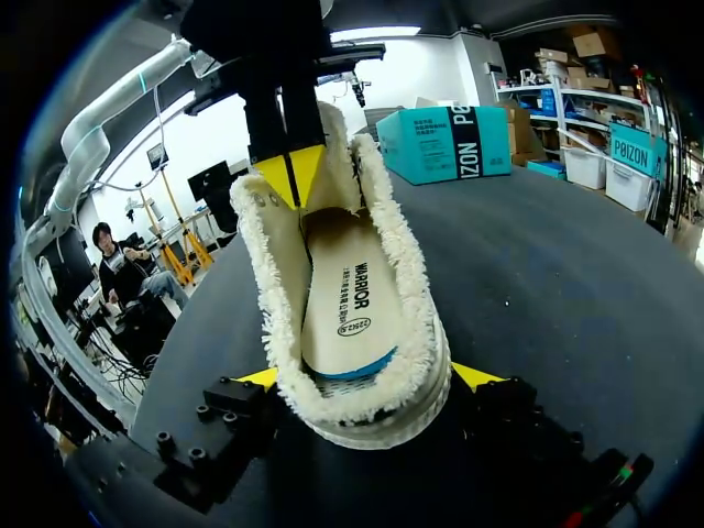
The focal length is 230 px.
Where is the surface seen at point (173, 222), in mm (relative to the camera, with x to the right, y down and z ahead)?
(-2691, -798, 2299)

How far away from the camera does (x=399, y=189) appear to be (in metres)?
0.393

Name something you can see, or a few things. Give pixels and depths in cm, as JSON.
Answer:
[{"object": "insole", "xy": [345, 298], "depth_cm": 10.7}]

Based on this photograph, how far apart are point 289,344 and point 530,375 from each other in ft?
0.370

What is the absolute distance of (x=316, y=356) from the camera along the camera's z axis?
8.4cm

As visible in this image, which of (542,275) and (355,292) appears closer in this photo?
(355,292)

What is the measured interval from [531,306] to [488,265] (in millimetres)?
53

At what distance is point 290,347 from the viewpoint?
80mm

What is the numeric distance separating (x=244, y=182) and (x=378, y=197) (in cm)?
7.8

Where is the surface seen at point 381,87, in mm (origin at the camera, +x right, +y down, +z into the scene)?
(190, -2621, 2336)

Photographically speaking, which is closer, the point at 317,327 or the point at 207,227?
the point at 317,327

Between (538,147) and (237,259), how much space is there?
265.6 centimetres

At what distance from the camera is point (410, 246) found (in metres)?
0.093

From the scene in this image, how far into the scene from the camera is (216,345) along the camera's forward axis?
0.157m

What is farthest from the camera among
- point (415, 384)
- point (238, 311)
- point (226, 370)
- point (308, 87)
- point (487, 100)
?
point (487, 100)

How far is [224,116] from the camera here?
7.265ft

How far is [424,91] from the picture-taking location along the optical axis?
2.440 m

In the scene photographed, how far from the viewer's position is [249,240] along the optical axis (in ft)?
0.344
